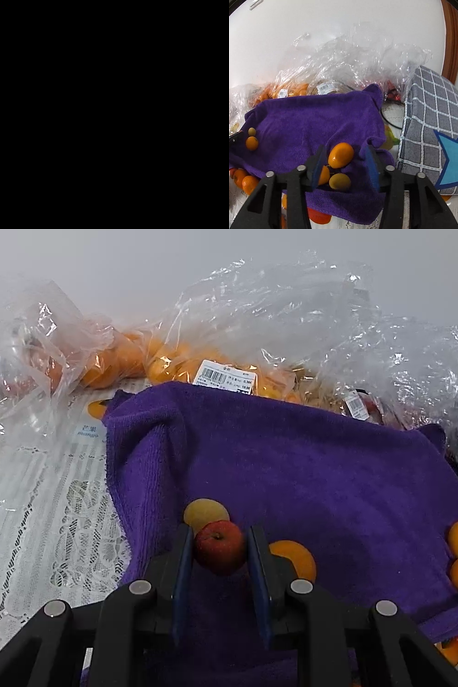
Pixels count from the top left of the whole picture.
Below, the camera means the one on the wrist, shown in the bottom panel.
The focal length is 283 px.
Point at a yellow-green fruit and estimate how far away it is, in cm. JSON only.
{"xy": [204, 514], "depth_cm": 14.8}
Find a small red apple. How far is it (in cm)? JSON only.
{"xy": [219, 546], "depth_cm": 10.9}
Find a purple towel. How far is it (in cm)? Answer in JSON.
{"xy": [307, 478], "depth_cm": 22.4}
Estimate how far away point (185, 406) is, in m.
0.216
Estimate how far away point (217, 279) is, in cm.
27.0
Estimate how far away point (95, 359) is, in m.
0.233
